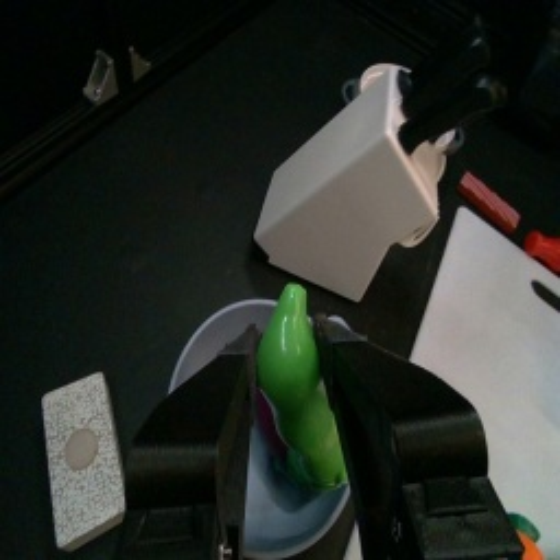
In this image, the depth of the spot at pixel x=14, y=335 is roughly 32 centimeters.
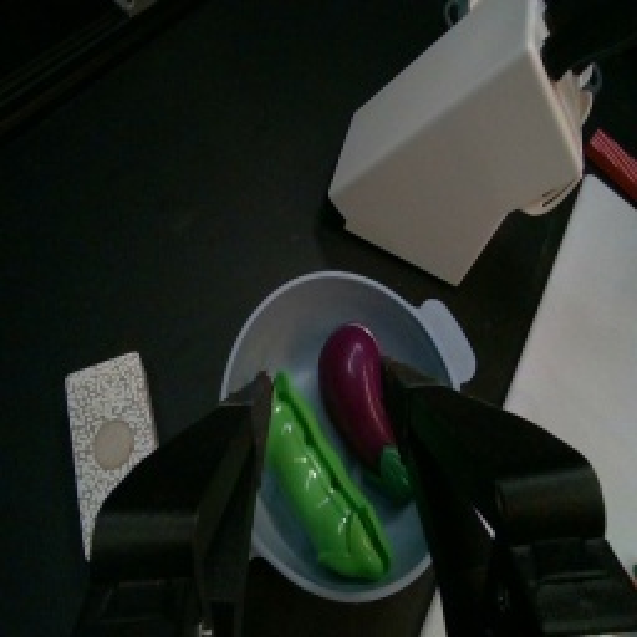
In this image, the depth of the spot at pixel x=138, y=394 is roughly 27 centimeters.
